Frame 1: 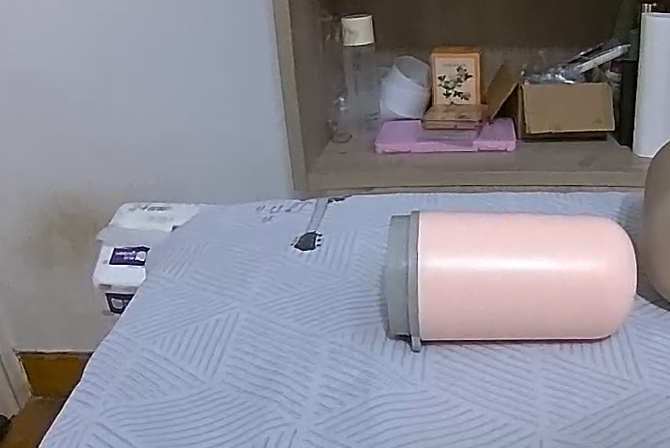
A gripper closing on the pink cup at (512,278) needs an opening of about 2.4 in.
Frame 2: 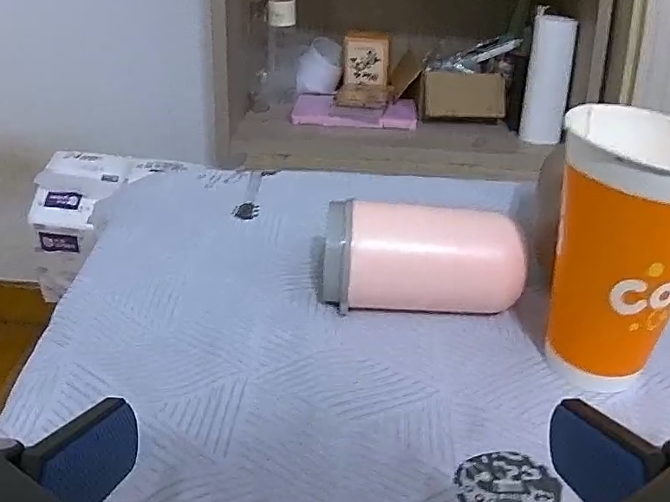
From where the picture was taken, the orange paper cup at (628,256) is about 10.9 in away.
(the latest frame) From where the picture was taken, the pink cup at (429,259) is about 14.1 in away.
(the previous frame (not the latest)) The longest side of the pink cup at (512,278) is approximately 4.7 in.
